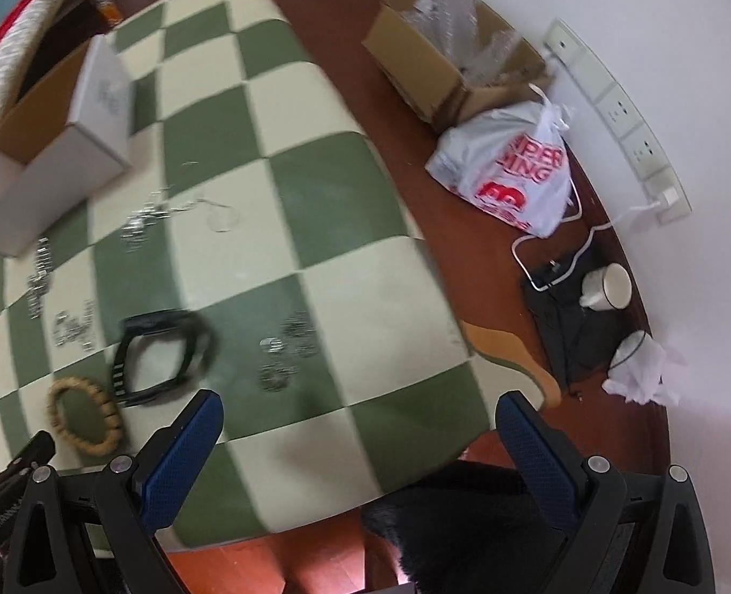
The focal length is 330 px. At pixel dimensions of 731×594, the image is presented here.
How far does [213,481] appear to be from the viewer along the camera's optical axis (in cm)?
16.3

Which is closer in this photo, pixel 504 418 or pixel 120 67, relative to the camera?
pixel 504 418

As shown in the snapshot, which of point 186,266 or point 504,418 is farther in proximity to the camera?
point 186,266

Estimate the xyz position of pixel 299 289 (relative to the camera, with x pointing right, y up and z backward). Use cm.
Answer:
(-3.6, 0.4, -17.9)

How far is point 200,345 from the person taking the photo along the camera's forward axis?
6.84 inches

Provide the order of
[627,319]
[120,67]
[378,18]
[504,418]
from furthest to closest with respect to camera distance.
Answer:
[627,319] > [378,18] > [120,67] > [504,418]

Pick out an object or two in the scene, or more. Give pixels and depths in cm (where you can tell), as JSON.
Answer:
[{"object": "band", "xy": [158, 358]}, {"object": "white plastic bag", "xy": [511, 171], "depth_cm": 48.2}, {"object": "cardboard box", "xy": [447, 64], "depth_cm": 47.2}, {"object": "cup", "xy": [608, 286], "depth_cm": 51.7}]

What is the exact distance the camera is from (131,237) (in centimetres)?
18.1

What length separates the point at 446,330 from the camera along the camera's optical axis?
0.587 feet

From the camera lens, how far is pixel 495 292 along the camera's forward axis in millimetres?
617

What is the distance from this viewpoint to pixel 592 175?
0.558 m

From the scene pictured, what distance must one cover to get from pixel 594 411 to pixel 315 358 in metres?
0.724

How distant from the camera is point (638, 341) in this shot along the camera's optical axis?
0.514m

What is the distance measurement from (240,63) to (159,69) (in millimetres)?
89

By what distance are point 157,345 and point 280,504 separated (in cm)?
12.2

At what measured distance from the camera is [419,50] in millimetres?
500

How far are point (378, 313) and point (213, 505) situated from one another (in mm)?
160

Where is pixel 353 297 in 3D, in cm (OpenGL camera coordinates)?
(-0.6, 0.0, -18.0)
